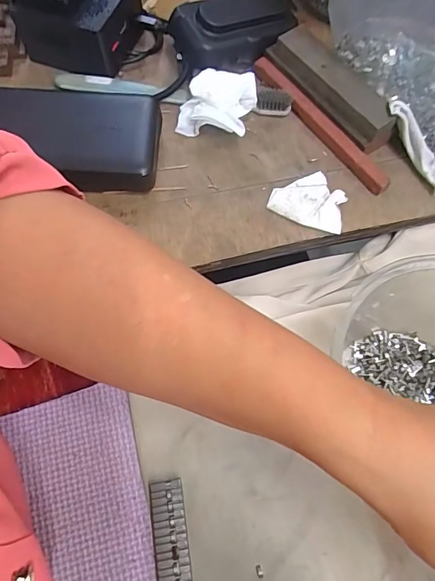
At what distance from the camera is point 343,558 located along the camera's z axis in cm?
25.1

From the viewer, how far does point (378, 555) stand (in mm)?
253

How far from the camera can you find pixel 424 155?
312 millimetres

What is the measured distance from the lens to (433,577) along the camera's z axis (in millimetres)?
248

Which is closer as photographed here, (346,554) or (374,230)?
(346,554)

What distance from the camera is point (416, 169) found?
32.5cm

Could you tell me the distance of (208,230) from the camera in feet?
0.994

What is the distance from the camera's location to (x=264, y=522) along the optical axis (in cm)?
25.7

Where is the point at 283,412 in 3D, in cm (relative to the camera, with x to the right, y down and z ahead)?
(2.3, 4.2, 15.0)

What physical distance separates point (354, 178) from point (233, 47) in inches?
5.47

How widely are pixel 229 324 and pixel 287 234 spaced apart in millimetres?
156

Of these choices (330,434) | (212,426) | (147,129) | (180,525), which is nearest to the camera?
(330,434)

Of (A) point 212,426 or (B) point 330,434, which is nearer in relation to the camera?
(B) point 330,434

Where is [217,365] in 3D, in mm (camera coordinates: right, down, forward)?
(0, 27, 157)

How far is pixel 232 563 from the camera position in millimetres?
250

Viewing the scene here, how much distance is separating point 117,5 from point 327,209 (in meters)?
0.218

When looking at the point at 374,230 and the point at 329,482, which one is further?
the point at 374,230

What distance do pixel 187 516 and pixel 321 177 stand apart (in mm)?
245

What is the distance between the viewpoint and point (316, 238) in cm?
30.5

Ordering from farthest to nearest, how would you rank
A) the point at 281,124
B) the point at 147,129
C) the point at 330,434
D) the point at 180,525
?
the point at 281,124
the point at 147,129
the point at 180,525
the point at 330,434

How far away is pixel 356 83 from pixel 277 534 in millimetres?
312

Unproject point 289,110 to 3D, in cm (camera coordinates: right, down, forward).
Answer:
(5.7, -14.1, 33.8)

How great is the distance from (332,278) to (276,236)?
59 mm
